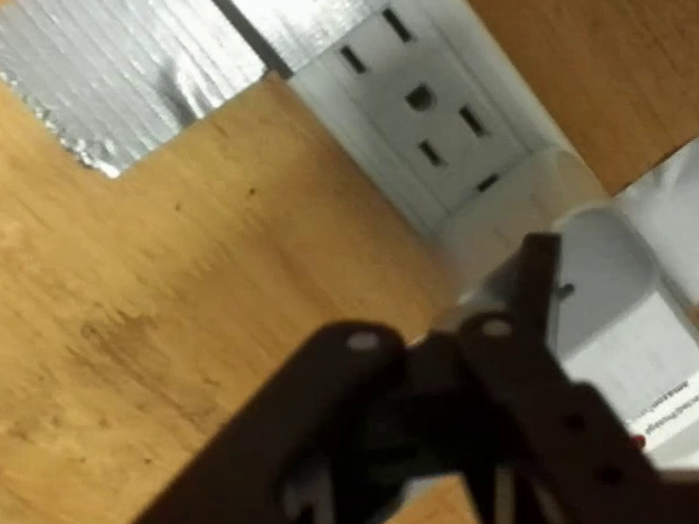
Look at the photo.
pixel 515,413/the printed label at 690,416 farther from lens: The printed label at 690,416.
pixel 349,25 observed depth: 18.4 centimeters.
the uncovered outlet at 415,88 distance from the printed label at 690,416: 12.3 centimeters.
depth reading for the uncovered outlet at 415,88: 19.1 centimeters.
